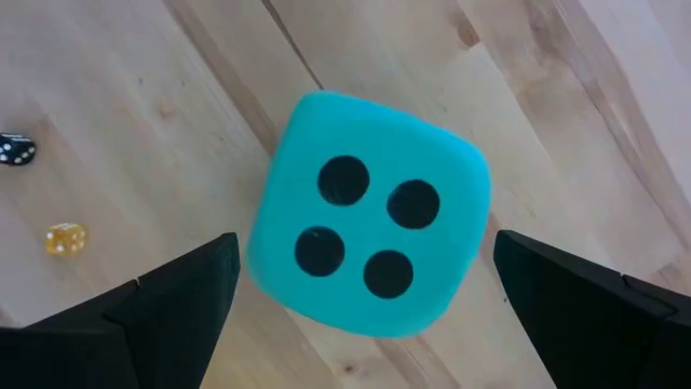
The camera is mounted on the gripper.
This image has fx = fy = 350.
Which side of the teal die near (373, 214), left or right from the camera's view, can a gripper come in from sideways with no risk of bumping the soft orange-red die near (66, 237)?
Right
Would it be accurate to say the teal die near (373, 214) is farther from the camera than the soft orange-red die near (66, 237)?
No
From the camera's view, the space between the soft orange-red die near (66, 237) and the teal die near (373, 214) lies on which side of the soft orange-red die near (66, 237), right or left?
Right
